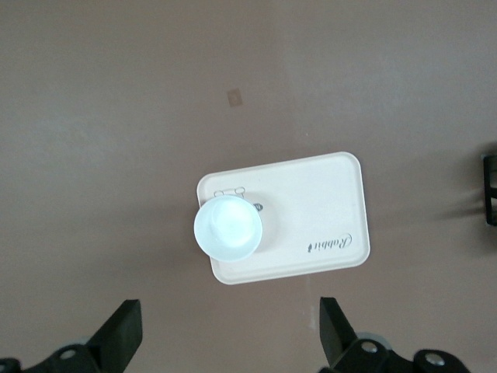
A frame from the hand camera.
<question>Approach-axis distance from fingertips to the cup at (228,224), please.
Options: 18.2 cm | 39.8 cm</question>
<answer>39.8 cm</answer>
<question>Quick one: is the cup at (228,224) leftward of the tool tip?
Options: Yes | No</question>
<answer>Yes</answer>
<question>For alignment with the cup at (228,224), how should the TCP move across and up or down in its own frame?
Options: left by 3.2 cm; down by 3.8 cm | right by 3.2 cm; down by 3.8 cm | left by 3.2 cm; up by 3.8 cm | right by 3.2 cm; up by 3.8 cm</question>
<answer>left by 3.2 cm; down by 3.8 cm</answer>
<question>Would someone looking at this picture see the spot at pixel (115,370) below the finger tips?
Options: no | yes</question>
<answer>yes</answer>
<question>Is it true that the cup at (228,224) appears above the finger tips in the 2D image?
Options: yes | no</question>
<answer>yes</answer>
